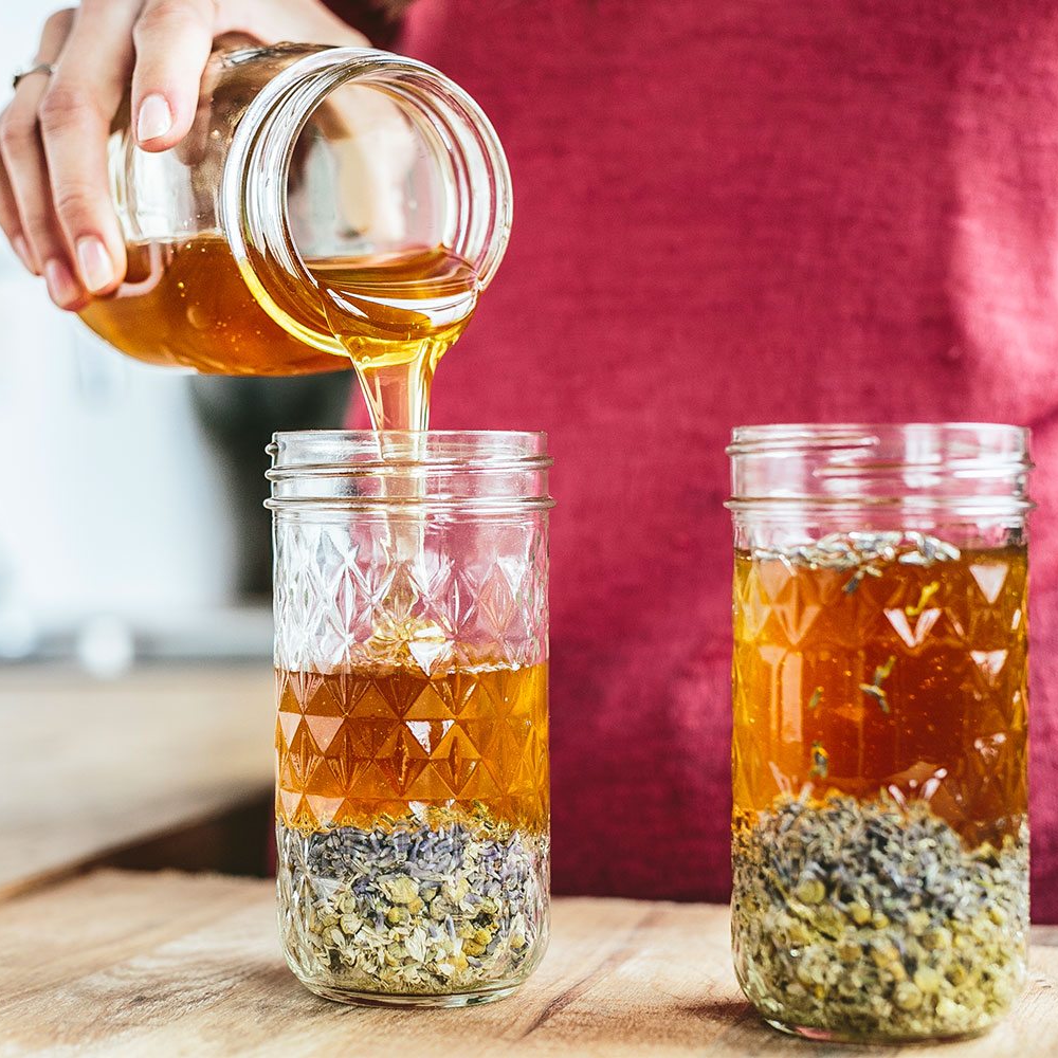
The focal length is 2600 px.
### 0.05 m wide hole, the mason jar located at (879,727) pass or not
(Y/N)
N.

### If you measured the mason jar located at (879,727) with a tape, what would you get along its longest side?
It's about 0.142 m long.

